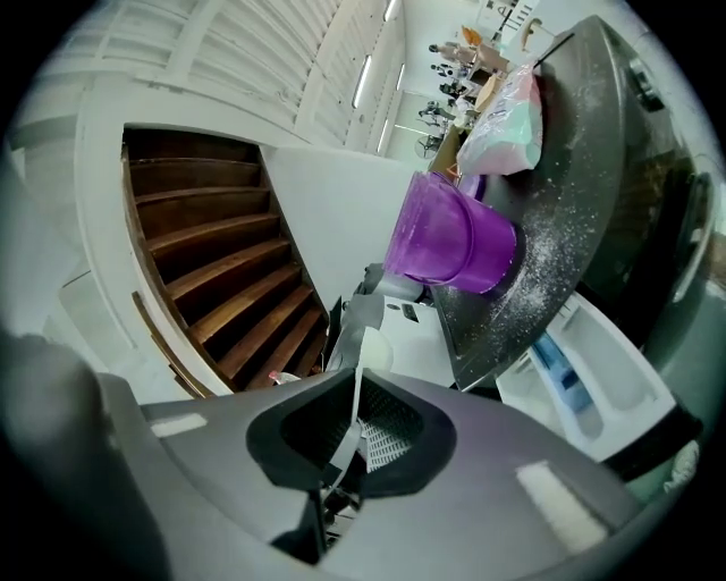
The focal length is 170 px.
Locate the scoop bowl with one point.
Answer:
[374,352]

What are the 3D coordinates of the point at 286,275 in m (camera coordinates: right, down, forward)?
(-0.676, -0.092, 1.499)

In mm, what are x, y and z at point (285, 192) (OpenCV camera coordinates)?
(-719, -893, 1454)

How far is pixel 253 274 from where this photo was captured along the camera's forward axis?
47.85 inches

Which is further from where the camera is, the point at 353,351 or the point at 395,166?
the point at 395,166

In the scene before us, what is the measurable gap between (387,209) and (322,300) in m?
1.151

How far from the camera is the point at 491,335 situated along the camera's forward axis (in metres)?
0.183

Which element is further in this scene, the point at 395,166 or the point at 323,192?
the point at 323,192

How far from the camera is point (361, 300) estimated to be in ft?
2.153

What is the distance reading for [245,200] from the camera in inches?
46.64

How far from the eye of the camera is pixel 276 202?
57.50 inches

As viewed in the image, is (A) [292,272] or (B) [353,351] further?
(A) [292,272]

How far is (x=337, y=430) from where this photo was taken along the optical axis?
0.258 ft

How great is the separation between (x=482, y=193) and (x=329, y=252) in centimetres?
144.9

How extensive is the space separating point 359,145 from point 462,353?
4542 millimetres

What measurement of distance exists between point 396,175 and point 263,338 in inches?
65.55

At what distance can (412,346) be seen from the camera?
0.456 m

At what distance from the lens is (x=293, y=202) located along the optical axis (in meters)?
1.485
